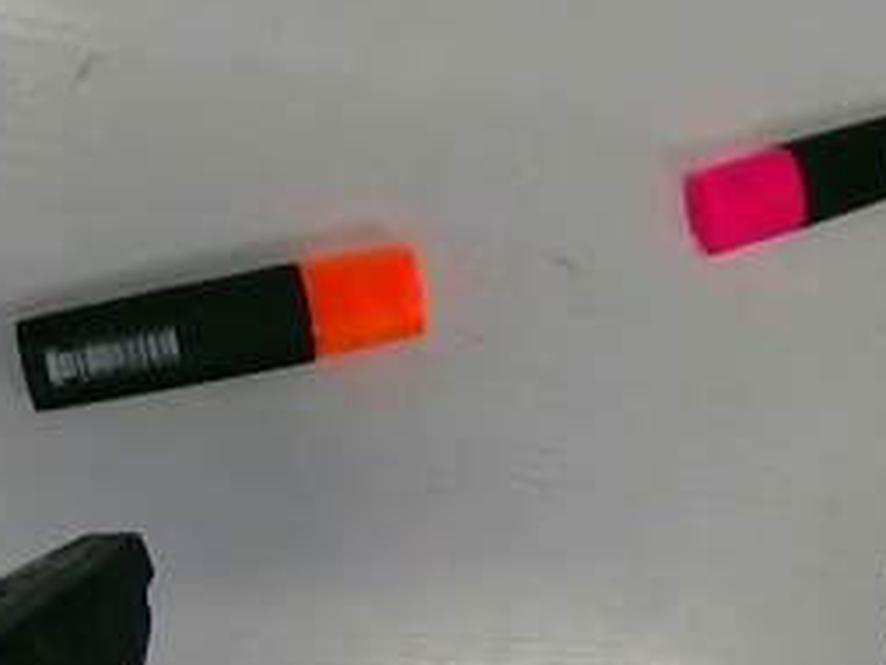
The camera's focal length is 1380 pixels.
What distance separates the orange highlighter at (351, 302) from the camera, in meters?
~0.368 meters
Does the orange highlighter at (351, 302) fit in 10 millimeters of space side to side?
no
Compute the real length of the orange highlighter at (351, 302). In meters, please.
~0.104 meters
